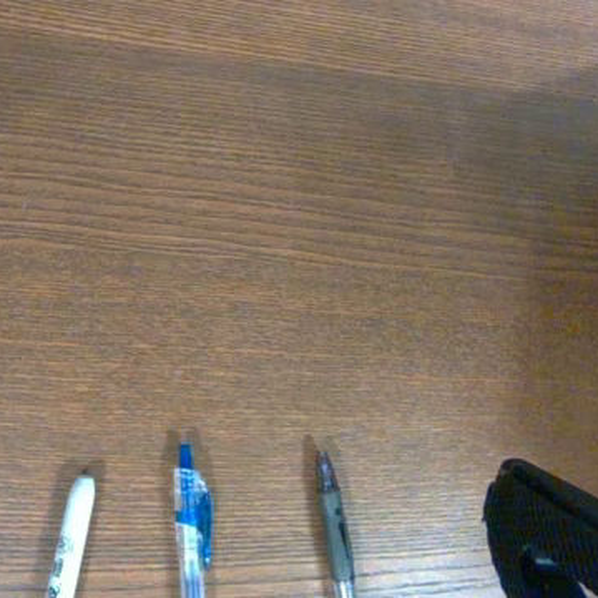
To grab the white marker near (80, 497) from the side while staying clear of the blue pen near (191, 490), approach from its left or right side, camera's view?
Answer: left
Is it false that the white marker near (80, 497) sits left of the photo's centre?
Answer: no
